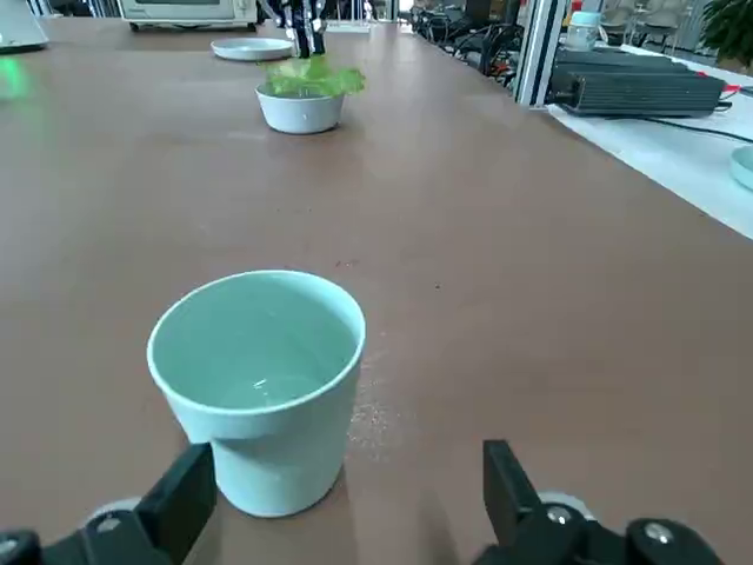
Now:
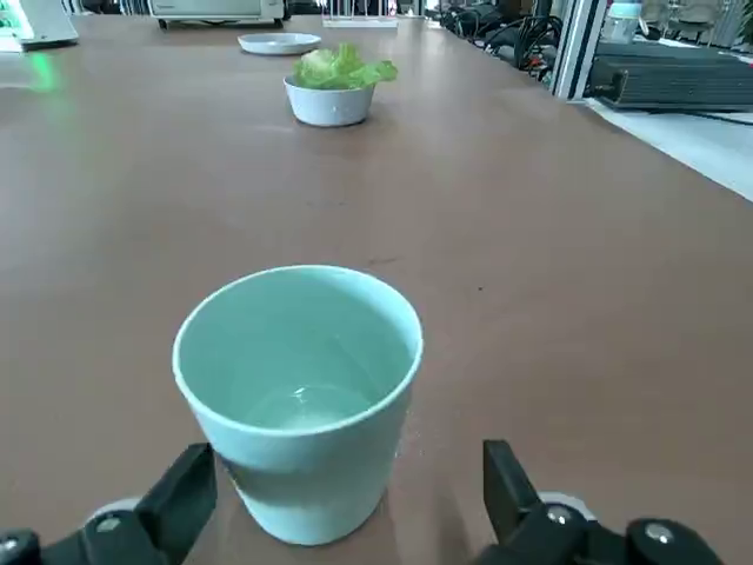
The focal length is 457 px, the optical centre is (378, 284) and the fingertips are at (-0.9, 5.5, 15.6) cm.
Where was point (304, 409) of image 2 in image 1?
[268, 399]
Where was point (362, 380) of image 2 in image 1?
[318, 369]
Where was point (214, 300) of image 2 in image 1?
[184, 304]
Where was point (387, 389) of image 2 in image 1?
[335, 373]
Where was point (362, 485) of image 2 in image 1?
[317, 461]
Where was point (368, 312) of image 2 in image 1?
[322, 309]
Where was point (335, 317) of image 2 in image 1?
[293, 314]
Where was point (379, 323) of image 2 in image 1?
[332, 318]
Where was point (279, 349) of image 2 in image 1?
[244, 344]
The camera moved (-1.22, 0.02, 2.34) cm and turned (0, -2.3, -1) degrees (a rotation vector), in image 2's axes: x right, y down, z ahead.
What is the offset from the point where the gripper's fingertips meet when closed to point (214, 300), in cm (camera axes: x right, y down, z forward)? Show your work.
In image 1: (184, 304)
Lens distortion: small
Without the rotation = (184, 304) rotated by (0, 2.3, 1) degrees = (205, 301)
Parallax in x = 205 - 214 = -9 px, too small to triangulate
Depth by eye ~ 15.7 cm
Right of the camera = (x - centre x) * depth / focal length = (214 - 378) * 15.7 / 457 = -5.6 cm
Down from the camera = (y - centre y) * depth / focal length = (300 - 284) * 15.7 / 457 = 0.5 cm
From the fingertips = (right, down, depth) - fingertips = (-5.6, 0.5, 15.7) - (-0.9, 5.5, 15.6) = (-4.7, -5.0, 0.1) cm
Would the fingertips close on that exact spot? no
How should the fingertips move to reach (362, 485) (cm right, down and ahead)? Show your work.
In image 1: (317, 461)
Lens distortion: small
Without the rotation = (317, 461) rotated by (0, 2.3, 1) degrees = (333, 459)
Parallax in x = 333 - 362 = -29 px
Pixels from centre = 333 - 378 = -45 px
Depth = (focal length * move right - pixels from centre * move ahead) / parallax = (457 * (-1.22) - (-45) * 2.34) / (-29) = (-557.54 - (-105.3)) / (-29) = -452.24 / (-29) = 15.6 cm
Right of the camera = (x - centre x) * depth / focal length = (362 - 378) * 15.6 / 457 = -0.5 cm
Down from the camera = (y - centre y) * depth / focal length = (485 - 284) * 15.6 / 457 = 6.9 cm
From the fingertips = (right, down, depth) - fingertips = (-0.5, 6.9, 15.6) - (-0.9, 5.5, 15.6) = (0.4, 1.4, 0.0) cm
Would the fingertips close on that exact spot? maybe
